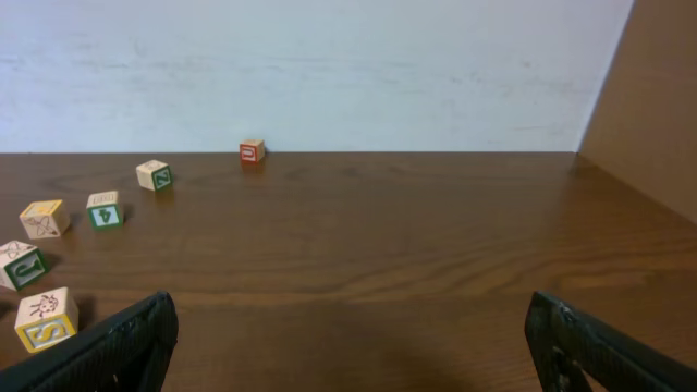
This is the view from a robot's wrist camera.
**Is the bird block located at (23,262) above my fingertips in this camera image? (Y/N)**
Y

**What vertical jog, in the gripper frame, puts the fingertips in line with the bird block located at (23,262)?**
down by 0.117 metres

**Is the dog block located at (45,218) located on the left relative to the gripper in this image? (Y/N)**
Y

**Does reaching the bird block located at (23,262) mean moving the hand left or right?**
left

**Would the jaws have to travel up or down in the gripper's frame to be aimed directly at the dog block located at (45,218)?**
down

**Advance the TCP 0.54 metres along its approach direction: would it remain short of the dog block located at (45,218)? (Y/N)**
N

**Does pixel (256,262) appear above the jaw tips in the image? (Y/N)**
Y

